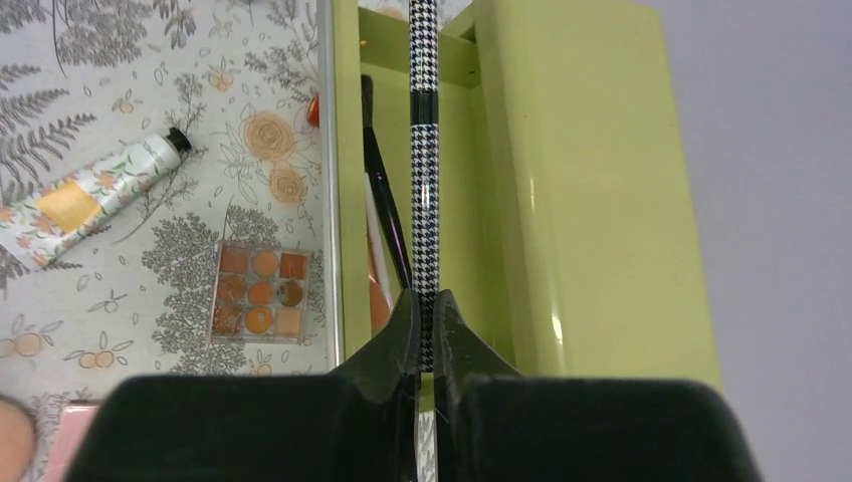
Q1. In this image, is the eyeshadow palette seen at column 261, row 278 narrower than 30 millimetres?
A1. No.

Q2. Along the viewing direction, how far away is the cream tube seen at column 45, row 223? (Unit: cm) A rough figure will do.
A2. About 25 centimetres.

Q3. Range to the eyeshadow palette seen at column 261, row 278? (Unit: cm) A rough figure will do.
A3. About 31 centimetres.

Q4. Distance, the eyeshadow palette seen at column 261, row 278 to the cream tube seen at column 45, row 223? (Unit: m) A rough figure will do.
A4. About 0.13 metres.

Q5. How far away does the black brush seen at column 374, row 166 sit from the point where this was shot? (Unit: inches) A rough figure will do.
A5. About 12 inches.

